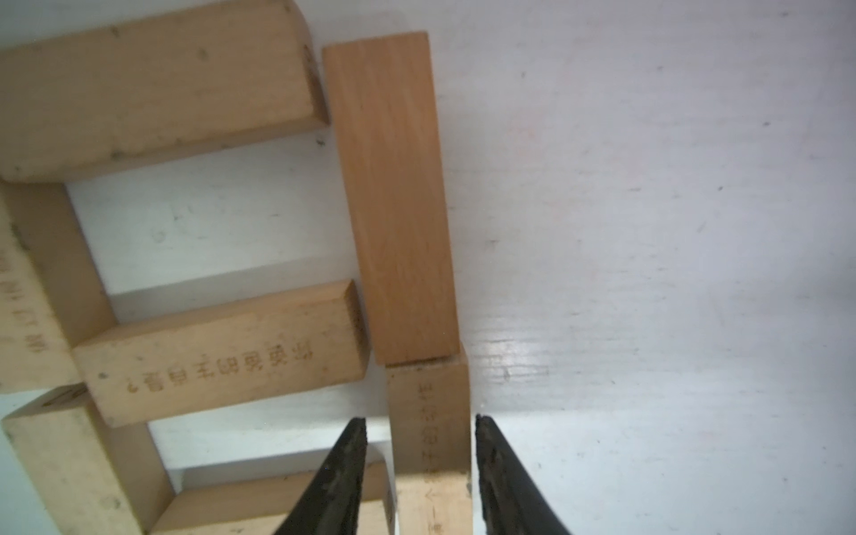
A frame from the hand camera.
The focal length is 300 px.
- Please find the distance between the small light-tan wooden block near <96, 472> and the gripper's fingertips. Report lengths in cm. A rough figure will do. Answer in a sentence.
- I'd put it at 10 cm.
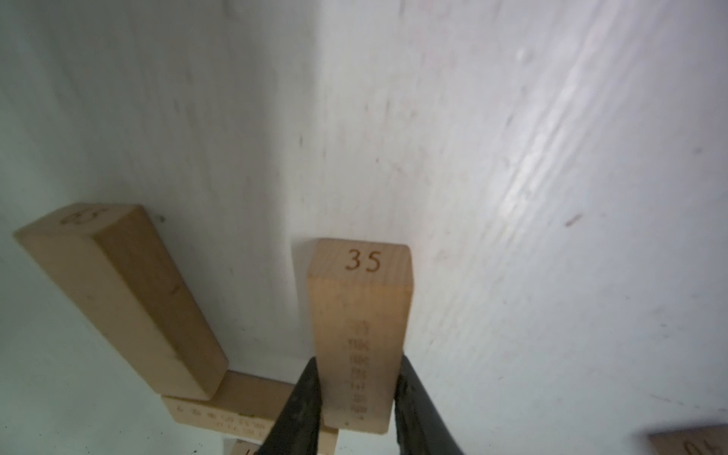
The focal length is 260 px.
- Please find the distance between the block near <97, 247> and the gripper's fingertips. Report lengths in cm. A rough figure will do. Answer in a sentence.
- I'd put it at 9 cm.
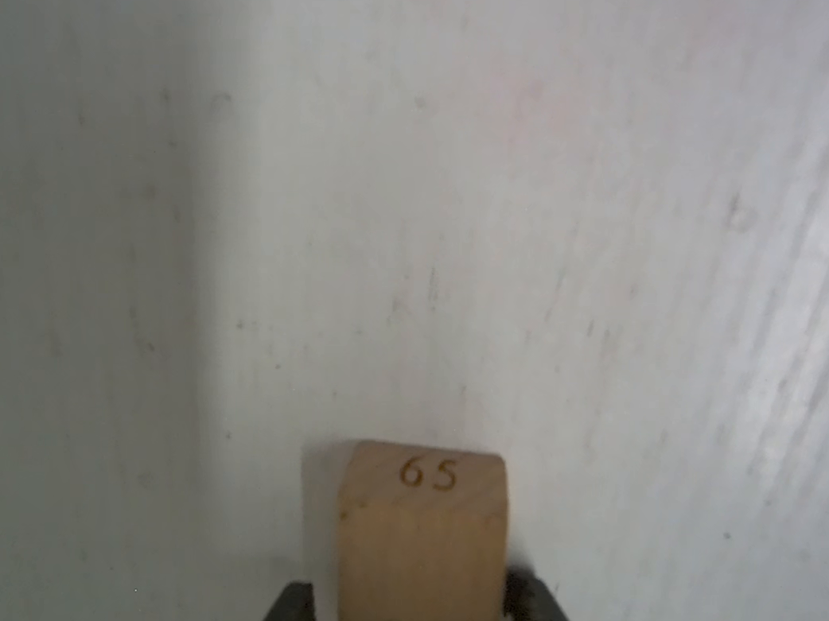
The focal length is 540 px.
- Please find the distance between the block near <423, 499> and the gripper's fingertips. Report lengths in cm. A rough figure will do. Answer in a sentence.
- I'd put it at 3 cm.
